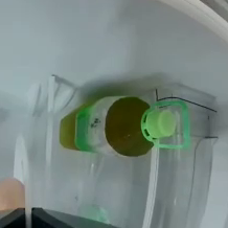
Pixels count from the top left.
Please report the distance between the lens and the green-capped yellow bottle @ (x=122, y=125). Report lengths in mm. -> 220 mm
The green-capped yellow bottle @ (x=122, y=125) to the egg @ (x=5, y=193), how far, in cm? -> 16.3 cm
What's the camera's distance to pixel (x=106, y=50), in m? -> 0.176 m
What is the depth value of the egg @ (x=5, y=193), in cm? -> 10.4 cm
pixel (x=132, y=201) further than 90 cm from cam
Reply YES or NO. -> NO
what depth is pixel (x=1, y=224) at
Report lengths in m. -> 0.058 m
